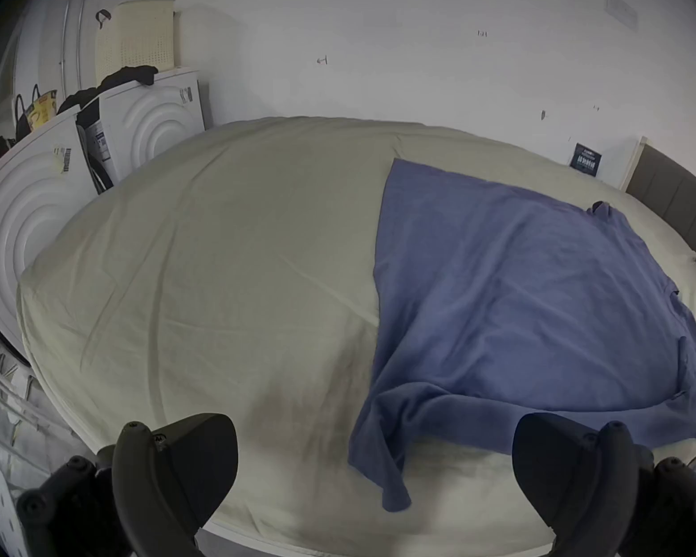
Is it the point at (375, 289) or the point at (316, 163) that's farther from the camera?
point at (316, 163)
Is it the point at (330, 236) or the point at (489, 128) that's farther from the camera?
point at (489, 128)
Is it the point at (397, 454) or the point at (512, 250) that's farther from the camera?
point at (512, 250)
